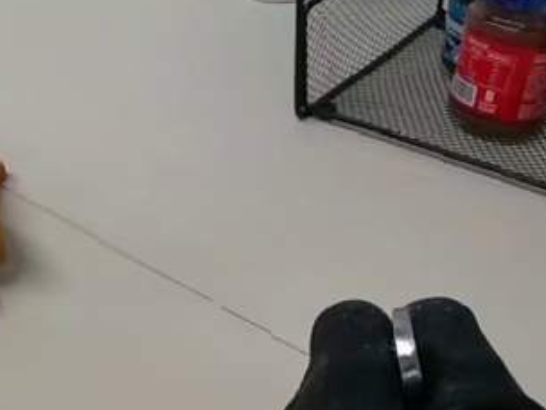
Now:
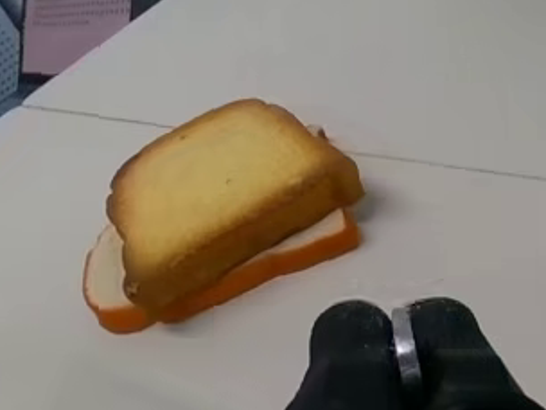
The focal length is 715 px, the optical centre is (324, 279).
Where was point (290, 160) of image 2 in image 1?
out of view
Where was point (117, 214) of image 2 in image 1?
out of view
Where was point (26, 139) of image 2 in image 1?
out of view
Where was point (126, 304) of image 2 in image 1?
out of view
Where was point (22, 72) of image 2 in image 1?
out of view
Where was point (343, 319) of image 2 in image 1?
on the gripper
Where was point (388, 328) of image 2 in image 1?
on the gripper
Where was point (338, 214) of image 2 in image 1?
out of view
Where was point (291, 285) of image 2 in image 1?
out of view
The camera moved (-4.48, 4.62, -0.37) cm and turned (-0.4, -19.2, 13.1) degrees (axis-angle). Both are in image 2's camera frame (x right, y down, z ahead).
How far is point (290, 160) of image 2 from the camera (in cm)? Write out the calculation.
Match in image 1: out of view, so can't triangulate
Depth ≈ 32.9 cm
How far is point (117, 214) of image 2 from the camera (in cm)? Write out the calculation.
Match in image 1: out of view, so can't triangulate
Depth ≈ 35.4 cm
